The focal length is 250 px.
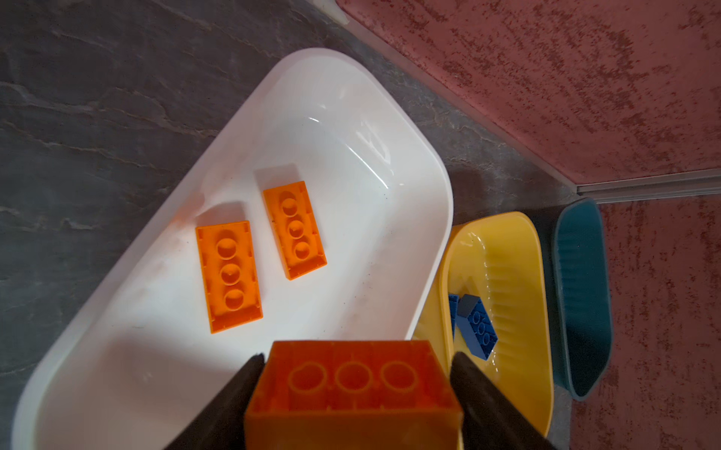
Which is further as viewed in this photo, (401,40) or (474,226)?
(401,40)

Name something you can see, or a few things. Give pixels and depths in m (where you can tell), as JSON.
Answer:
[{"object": "tub", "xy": [300, 323], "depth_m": 0.204}, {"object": "orange brick", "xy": [353, 393]}]

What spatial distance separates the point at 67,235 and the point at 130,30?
121 mm

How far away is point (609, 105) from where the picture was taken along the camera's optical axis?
31.4cm

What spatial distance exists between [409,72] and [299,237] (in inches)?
8.40

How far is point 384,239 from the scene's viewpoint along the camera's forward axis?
0.784 feet

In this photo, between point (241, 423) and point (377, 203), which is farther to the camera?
point (377, 203)

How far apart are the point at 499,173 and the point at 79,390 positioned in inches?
17.68

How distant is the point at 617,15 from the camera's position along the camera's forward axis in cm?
21.4

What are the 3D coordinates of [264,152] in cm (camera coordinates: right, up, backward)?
(-7.0, 5.0, -19.1)

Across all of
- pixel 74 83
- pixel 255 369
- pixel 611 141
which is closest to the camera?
pixel 255 369

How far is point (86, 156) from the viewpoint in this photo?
0.146 meters

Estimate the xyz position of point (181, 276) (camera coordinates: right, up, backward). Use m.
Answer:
(-0.114, -0.032, -0.164)

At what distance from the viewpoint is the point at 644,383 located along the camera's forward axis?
17.68 inches

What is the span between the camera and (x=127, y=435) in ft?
0.495

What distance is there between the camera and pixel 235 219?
181mm

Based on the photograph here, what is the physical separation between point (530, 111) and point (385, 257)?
0.988ft

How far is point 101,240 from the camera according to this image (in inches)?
5.81
